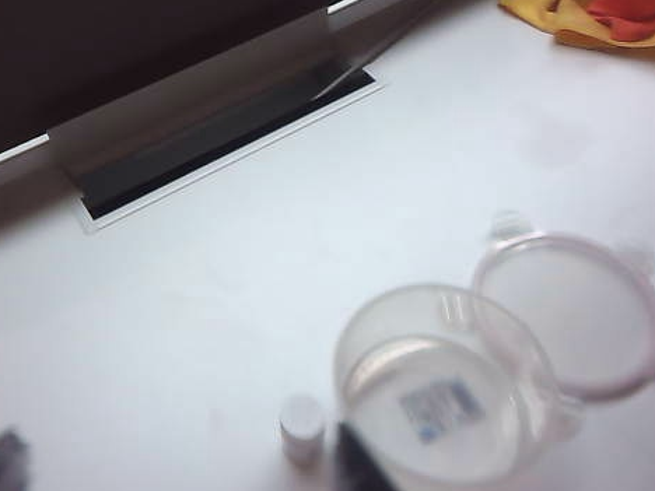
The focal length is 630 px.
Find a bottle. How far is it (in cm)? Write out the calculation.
Position in the image: (303, 427)
Edges: (279, 432), (325, 432)
Apparent size = 325 - 279 = 46 px
Actual size ≈ 3.3 cm
Depth = focal length × actual size / apparent size = 630 × 3.3 / 46 = 45.2 cm
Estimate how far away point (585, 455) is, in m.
0.48
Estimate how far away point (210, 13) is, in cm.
70.9
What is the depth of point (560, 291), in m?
0.57
